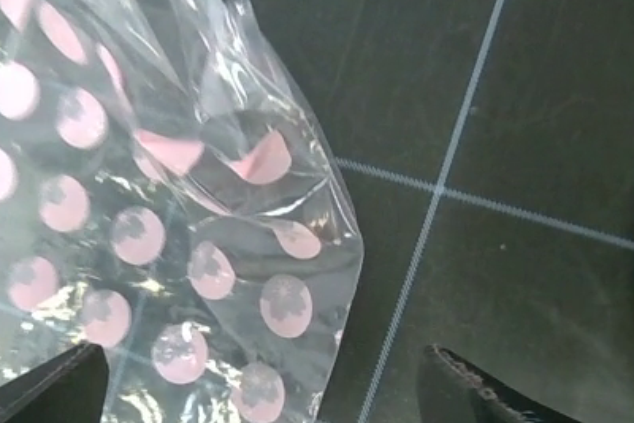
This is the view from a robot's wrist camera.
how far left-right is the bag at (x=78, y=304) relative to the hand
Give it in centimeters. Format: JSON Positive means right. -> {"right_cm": -8.6}
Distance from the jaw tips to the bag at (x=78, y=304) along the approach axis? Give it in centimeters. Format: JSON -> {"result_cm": 9.4}
